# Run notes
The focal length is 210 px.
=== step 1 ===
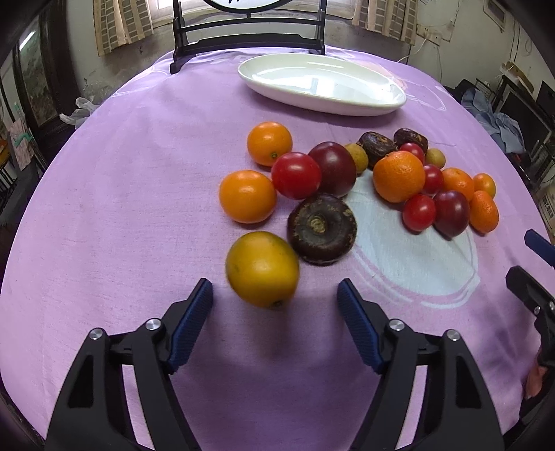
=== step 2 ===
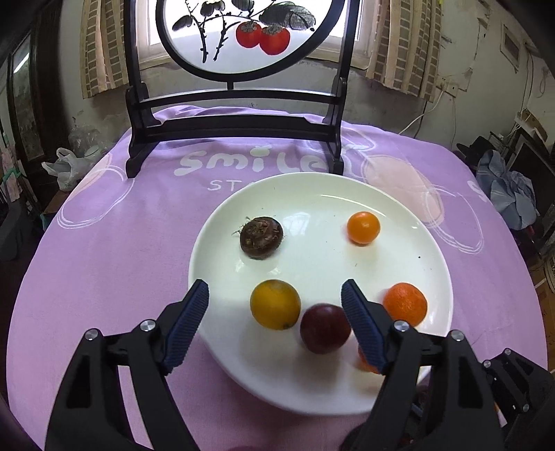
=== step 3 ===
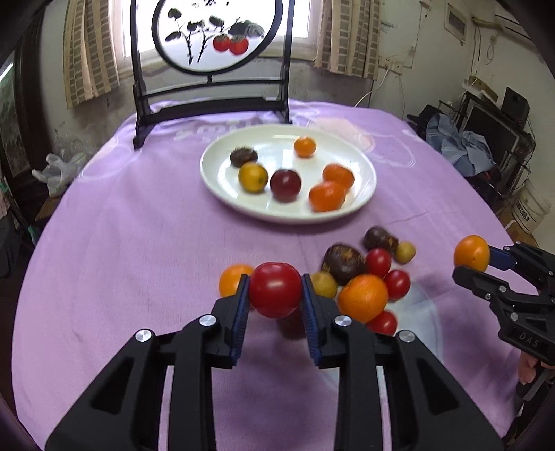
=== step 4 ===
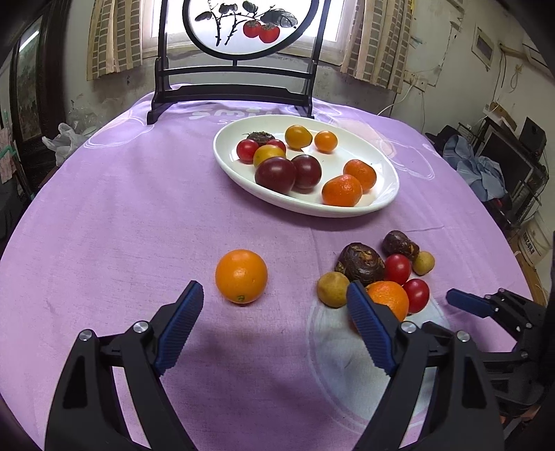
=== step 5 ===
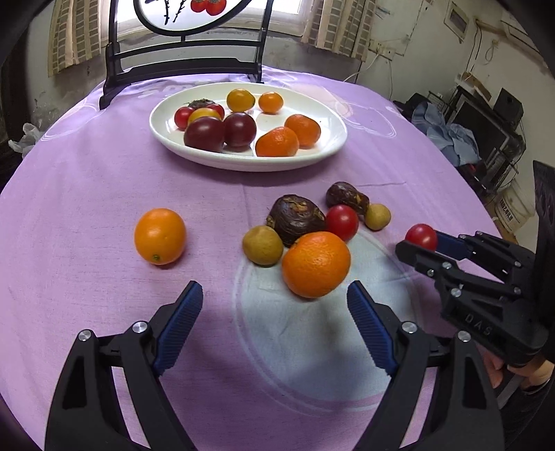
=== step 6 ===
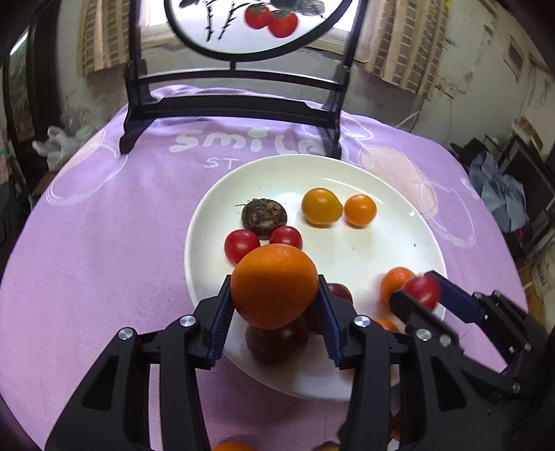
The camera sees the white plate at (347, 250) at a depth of 0.205m.
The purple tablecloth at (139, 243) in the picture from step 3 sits 0.212m from the camera.
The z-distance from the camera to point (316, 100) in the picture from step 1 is 0.186m.
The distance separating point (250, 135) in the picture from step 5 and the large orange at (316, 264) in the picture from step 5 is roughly 0.153m.
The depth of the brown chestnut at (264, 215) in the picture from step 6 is 0.190m.
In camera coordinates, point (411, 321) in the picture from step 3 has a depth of 0.171m.
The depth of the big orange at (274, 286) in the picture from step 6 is 0.091m.
